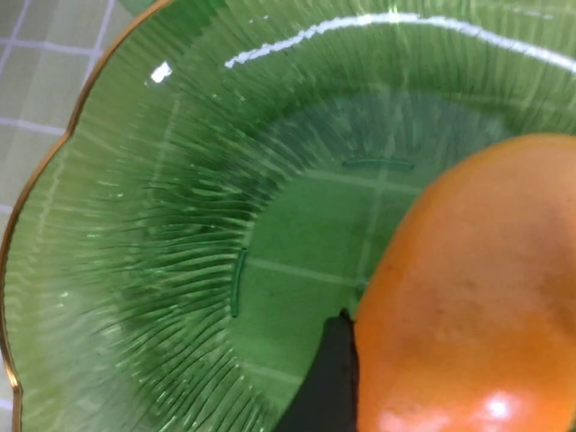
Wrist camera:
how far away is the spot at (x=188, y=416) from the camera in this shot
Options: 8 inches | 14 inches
8 inches
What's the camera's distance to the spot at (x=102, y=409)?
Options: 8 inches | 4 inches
8 inches
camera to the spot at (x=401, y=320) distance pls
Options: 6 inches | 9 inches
6 inches
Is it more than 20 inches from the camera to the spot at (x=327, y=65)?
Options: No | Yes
No
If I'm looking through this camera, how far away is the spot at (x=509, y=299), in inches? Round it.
6 inches
